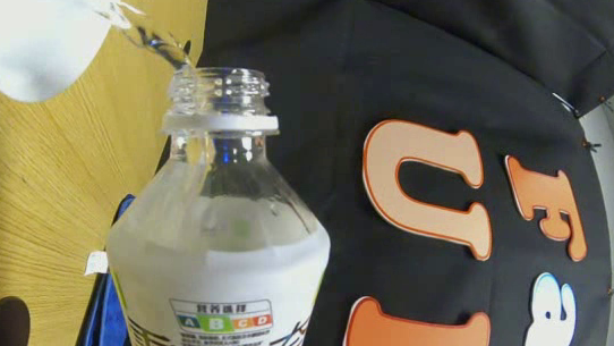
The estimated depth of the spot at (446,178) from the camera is 68 centimeters.
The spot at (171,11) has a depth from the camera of 44 centimeters.
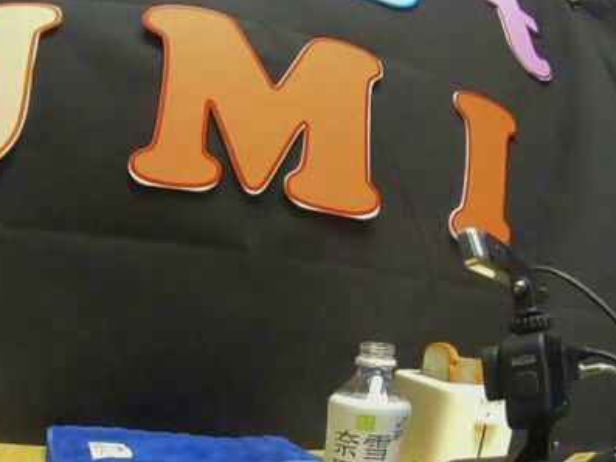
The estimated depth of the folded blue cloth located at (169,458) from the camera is 53 centimeters.
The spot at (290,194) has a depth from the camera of 69 centimeters.
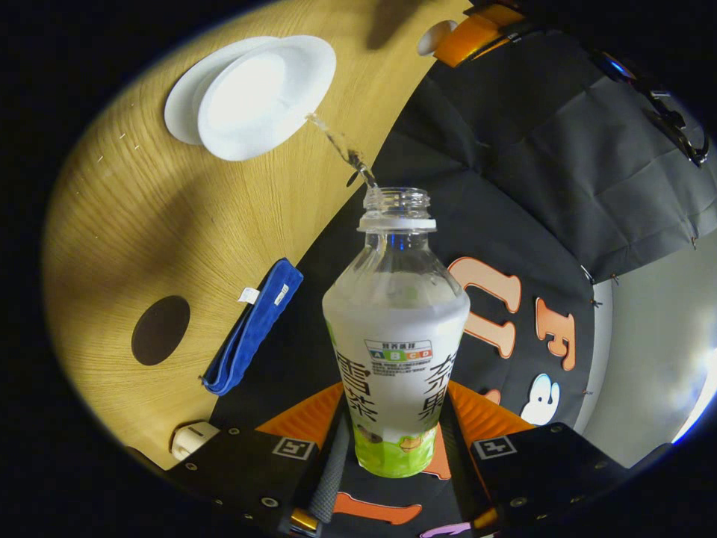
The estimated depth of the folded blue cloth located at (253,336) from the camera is 42 centimeters.
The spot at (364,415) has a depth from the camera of 9 centimeters.
